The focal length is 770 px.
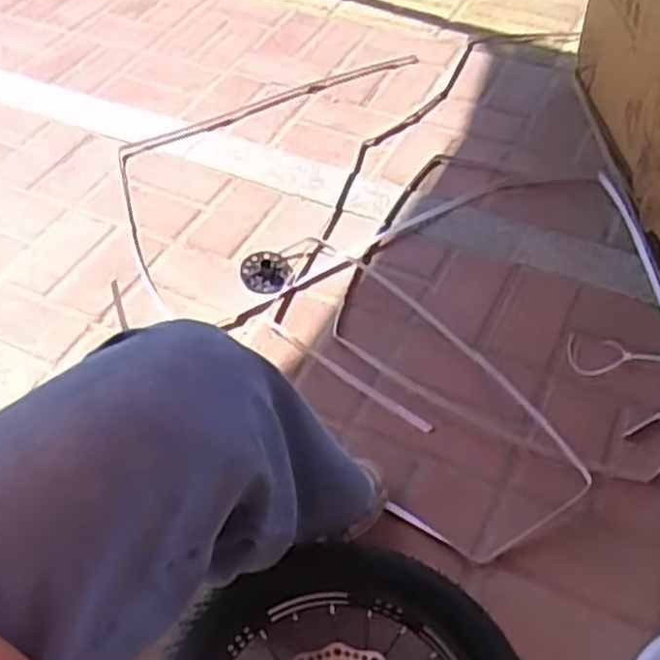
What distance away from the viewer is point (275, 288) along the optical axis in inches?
44.62

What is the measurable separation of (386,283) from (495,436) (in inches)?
11.88

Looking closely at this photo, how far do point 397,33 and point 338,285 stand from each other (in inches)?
28.23

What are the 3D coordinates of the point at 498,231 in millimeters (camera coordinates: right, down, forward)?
(261, -152, 1238)

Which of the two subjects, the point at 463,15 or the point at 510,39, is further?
the point at 463,15

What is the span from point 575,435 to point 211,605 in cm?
50.4

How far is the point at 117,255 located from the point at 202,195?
199mm

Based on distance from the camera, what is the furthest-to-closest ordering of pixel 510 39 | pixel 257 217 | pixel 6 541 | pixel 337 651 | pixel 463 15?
pixel 463 15 > pixel 510 39 > pixel 257 217 > pixel 337 651 > pixel 6 541

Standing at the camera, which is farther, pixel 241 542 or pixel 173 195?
pixel 173 195

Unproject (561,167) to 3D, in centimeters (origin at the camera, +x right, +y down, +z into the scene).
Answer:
(37.6, -26.3, 130.6)

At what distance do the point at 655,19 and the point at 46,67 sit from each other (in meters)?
1.11

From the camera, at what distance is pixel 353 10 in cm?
165.6

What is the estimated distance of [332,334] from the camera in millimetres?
1098

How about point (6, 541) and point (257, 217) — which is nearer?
point (6, 541)

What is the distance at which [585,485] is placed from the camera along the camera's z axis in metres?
0.93

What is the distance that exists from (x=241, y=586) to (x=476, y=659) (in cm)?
22.2

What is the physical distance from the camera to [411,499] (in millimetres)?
908

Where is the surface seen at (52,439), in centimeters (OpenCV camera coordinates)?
(-14.8, 5.9, 39.7)

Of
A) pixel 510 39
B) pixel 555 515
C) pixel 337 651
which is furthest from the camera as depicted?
pixel 510 39

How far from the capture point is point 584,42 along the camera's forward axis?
146.6 cm

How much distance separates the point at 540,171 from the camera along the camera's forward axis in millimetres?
1305

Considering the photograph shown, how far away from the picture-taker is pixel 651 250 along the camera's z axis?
3.824 ft

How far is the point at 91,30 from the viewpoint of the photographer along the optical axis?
1632 mm
